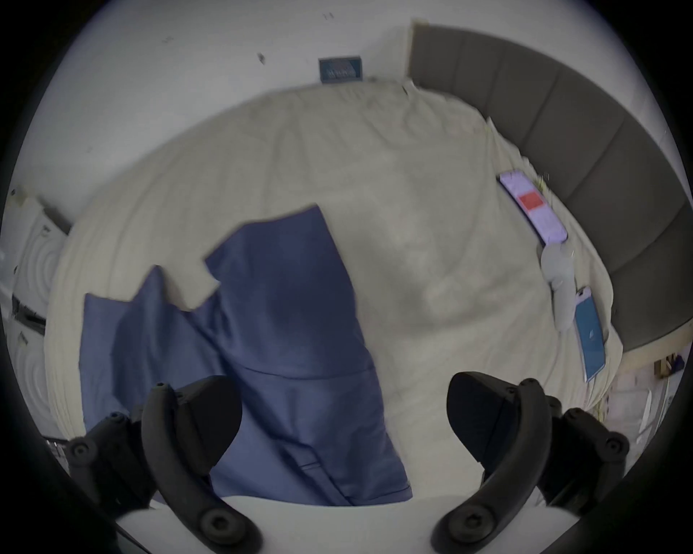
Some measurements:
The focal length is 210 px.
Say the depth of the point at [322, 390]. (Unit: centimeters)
~16.0 centimeters.
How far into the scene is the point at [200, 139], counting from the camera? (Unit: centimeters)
~38.5 centimeters.
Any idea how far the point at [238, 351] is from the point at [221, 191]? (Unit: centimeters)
~25.5 centimeters.
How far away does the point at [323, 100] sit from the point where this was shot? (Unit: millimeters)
~417 millimeters.
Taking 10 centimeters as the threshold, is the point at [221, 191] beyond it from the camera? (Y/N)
Y.
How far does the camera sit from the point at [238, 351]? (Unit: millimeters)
~177 millimeters.
